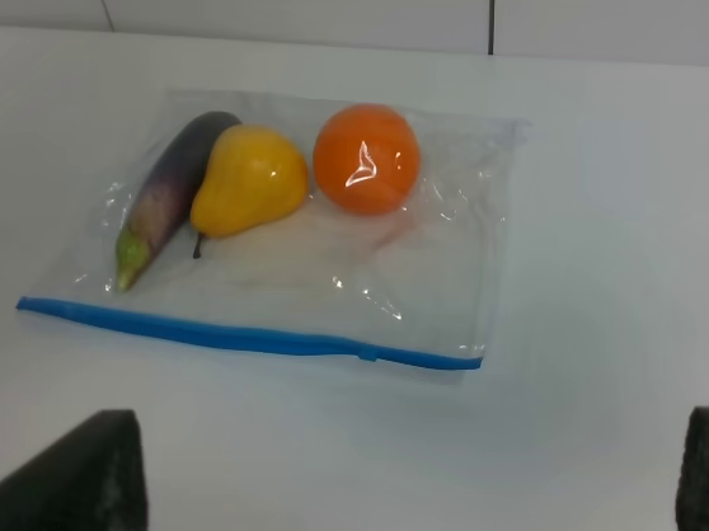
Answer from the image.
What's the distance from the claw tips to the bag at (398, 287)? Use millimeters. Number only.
391
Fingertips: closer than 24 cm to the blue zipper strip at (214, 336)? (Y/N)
N
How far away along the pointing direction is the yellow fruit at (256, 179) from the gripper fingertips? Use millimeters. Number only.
411
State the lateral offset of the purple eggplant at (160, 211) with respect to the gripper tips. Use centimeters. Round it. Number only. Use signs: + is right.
-14
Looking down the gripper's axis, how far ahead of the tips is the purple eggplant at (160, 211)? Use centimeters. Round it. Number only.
40
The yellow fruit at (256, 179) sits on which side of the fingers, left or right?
left
